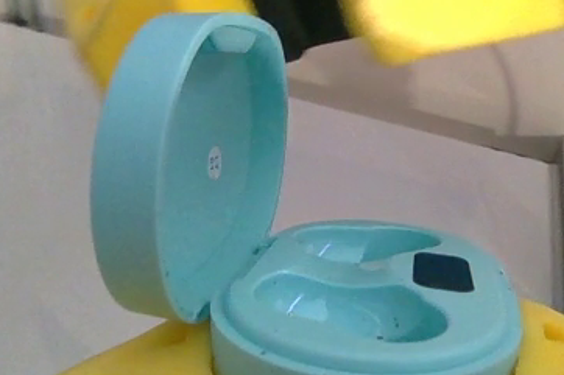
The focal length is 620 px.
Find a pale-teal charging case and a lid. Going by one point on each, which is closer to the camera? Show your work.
Pale-teal charging case: at (338, 352), depth ≈ 6.1 cm
Lid: at (190, 137), depth ≈ 8.2 cm
Depths: 6.1 < 8.2
Closer: pale-teal charging case
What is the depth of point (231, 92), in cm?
9.1
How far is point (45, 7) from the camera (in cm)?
83.6
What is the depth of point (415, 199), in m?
0.591
